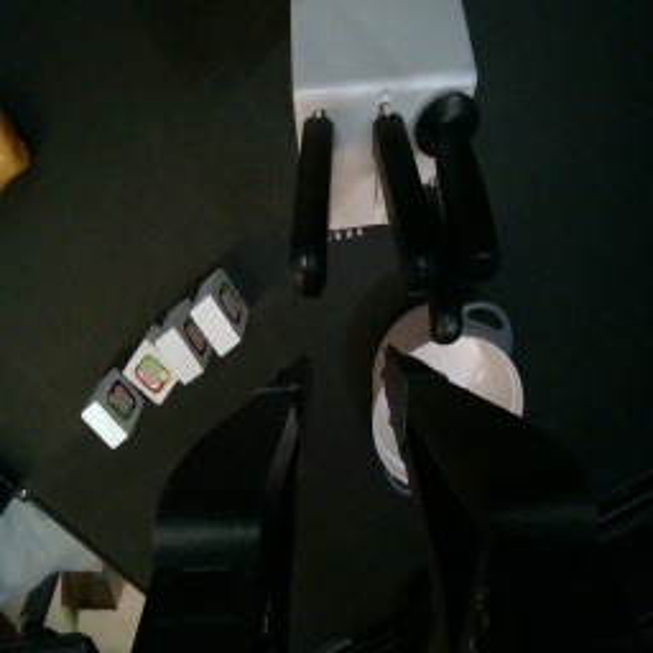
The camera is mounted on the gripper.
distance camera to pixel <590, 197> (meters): 0.30
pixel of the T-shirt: no T-shirt in view
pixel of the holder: <383, 52>
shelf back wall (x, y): not found
